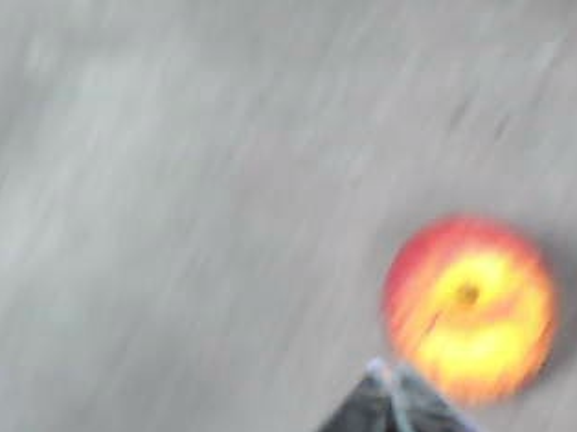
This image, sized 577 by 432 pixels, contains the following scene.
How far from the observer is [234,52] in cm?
50.8

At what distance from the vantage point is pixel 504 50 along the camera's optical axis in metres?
0.434

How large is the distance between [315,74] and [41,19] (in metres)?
0.218

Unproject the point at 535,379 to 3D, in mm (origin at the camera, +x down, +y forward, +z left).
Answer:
(71, 347, -106)

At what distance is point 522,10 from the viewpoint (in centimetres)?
44.3

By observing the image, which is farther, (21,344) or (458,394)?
(21,344)

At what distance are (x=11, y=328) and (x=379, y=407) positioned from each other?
0.389 m

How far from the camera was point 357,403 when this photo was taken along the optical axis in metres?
0.117

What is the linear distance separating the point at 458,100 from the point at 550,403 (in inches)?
6.64

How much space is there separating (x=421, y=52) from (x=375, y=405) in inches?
14.35

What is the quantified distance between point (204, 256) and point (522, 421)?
0.187m

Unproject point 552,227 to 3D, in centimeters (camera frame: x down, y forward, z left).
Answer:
(0.5, 37.7, -12.3)

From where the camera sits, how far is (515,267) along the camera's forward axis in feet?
1.015

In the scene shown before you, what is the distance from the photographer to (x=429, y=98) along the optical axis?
0.438 meters

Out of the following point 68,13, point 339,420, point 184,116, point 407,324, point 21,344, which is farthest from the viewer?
point 68,13

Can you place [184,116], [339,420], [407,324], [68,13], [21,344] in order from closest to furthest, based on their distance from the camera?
[339,420], [407,324], [21,344], [184,116], [68,13]

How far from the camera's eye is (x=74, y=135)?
52.3 centimetres

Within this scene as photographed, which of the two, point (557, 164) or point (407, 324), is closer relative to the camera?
point (407, 324)

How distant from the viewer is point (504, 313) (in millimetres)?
303

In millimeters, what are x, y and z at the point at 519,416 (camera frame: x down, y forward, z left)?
(85, 343, -98)

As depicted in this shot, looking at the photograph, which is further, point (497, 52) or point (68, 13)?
point (68, 13)

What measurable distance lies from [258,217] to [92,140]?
0.132 m

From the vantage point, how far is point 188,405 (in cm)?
40.5
